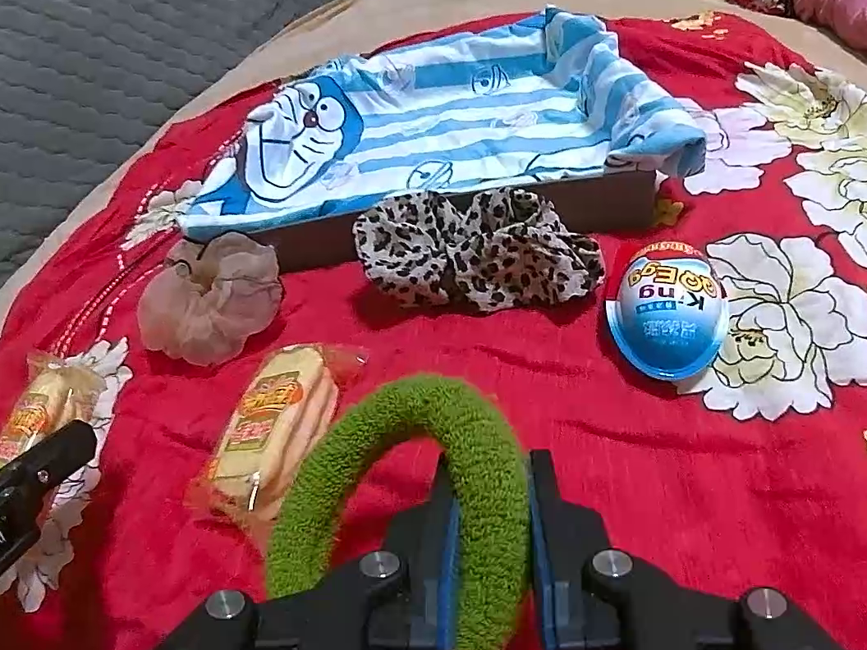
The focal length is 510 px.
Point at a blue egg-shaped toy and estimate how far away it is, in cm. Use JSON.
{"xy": [668, 316], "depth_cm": 18.4}
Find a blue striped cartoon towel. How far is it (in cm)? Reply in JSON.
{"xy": [536, 98], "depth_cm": 39.1}
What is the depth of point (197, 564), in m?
0.163
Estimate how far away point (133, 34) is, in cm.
63.6
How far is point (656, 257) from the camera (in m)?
0.198
